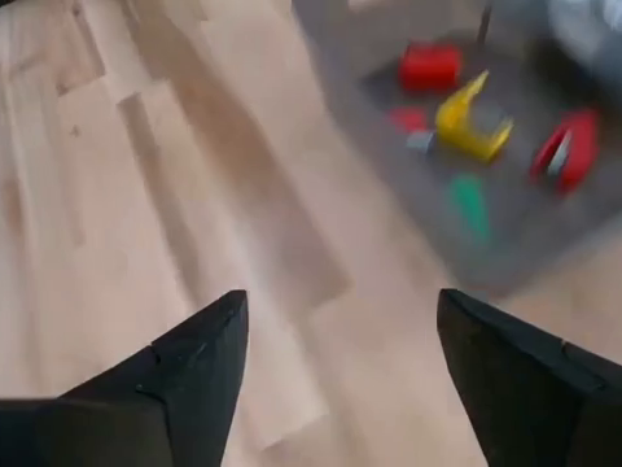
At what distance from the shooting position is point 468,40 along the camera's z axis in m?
0.300

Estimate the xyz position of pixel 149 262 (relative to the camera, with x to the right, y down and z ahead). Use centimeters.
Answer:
(-10.0, 1.8, 26.0)

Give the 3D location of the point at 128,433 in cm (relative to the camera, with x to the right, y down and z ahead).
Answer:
(-2.2, 2.4, 4.9)

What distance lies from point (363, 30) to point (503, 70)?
11.0 cm

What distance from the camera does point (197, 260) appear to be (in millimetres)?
255

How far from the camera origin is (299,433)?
202mm

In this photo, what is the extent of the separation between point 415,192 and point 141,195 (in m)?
0.181

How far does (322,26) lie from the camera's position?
0.336 metres

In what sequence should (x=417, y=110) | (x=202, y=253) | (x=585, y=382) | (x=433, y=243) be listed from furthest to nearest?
(x=417, y=110)
(x=202, y=253)
(x=433, y=243)
(x=585, y=382)

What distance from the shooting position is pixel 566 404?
0.199ft

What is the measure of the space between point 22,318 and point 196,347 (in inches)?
9.59

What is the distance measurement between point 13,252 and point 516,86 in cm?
35.3

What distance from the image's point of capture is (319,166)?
273 millimetres

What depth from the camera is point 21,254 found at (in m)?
0.279

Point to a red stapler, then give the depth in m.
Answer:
(565, 143), 0.228 m

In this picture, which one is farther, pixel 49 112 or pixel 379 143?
pixel 49 112

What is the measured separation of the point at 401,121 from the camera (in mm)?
254

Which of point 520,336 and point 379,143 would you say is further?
point 379,143
